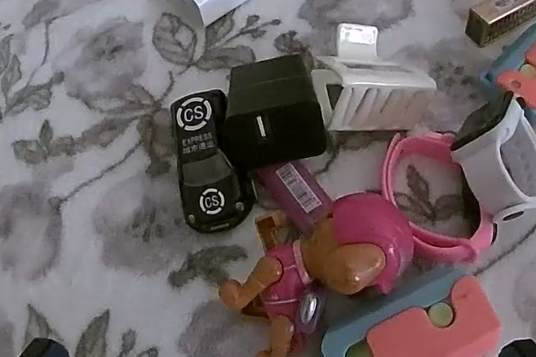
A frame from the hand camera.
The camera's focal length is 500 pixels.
Going by the picture alone, is the pink dog toy @ (332,260) up or down from the white clip @ (373,93)? One word. down
To reach the pink-and-teal case @ (414,341), does the black charger @ (275,121) need to go left or right, judging by the image? right
To get the white clip @ (373,93) to the horizontal middle of the wrist-camera image, which way does it need to be moved sideways? left
The pink-and-teal case @ (414,341) is the target. Which way does the pink dog toy @ (332,260) have to move in the image to reach it, right or left? right
